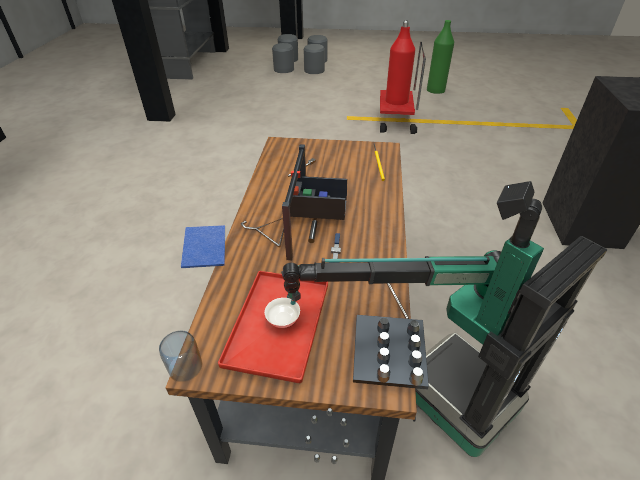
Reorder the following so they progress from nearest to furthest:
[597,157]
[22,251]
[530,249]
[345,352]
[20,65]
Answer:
[530,249]
[345,352]
[597,157]
[22,251]
[20,65]

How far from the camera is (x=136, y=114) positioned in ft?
18.167

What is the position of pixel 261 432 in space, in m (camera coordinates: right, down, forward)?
(-0.295, 0.970, 2.155)

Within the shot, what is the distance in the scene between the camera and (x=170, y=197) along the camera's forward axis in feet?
13.657

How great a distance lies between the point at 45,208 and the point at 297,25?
5.520m

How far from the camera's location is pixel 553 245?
360.5cm

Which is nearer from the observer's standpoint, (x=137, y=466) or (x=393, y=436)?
(x=393, y=436)

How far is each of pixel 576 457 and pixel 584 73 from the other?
6.135 meters

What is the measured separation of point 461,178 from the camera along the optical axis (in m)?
4.371

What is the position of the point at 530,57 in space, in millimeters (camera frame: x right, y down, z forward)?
(3448, -2990, 7007)

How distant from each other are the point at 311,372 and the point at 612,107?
2.838m

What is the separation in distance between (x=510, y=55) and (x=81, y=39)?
7.634 m

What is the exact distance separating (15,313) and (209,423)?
2046mm

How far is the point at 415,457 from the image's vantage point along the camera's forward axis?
91.97 inches

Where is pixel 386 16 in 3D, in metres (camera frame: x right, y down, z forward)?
(1.248, -4.194, 8.028)

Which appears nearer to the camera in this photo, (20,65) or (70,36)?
(20,65)

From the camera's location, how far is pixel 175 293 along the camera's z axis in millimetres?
3237

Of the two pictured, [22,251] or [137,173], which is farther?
[137,173]

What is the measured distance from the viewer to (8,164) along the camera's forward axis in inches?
182.75

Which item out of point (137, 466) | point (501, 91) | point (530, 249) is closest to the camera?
point (530, 249)

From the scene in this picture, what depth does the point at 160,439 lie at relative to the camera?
2419 millimetres

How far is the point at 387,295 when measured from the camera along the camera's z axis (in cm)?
207.7

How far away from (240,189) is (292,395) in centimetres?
287.7
